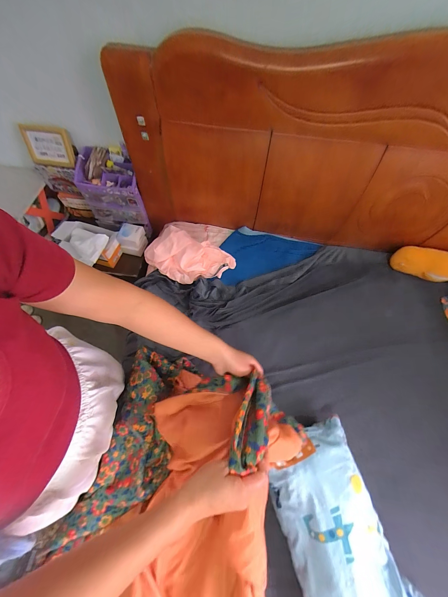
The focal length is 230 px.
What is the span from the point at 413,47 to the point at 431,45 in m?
0.048

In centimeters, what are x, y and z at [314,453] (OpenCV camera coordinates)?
(22.6, 38.6, 56.3)

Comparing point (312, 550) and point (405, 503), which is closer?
point (312, 550)

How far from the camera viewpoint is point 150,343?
2.457 ft

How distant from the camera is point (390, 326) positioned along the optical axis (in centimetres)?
80.5

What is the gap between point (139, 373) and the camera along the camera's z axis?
2.058ft

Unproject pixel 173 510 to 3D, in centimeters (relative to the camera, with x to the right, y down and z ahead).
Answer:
(-6.4, 27.1, 28.9)

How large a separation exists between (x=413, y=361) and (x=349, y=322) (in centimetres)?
26.8

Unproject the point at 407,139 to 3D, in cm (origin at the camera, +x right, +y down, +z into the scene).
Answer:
(49.6, -42.9, 61.2)

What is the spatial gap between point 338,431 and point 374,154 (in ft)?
2.575

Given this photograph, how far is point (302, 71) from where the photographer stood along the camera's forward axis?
0.503 m

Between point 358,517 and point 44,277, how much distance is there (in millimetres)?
772

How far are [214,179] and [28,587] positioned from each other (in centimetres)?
93.8

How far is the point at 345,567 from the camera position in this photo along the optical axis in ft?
1.550

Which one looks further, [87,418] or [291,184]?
[291,184]

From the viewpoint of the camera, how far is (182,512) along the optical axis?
0.289m

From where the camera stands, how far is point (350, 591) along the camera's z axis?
456 mm

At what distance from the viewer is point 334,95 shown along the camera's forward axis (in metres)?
0.519

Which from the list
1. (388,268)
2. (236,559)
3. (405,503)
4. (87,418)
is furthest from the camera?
(388,268)

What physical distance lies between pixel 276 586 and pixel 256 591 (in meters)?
0.198

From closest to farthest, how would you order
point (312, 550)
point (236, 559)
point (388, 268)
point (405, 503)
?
point (236, 559)
point (312, 550)
point (405, 503)
point (388, 268)

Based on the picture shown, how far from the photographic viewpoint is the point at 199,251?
34.27 inches

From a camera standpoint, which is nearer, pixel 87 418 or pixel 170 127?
pixel 87 418
